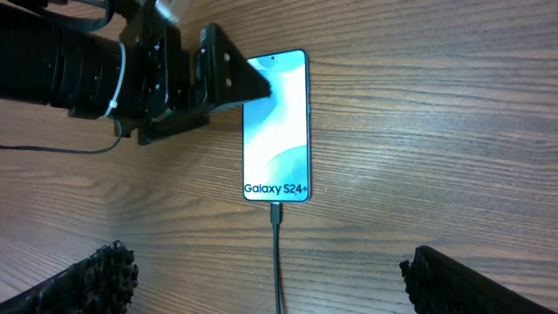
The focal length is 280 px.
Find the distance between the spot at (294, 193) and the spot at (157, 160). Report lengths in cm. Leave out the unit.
19.1
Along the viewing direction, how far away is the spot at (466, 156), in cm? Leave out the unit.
24.2
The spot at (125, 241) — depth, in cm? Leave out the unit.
37.8
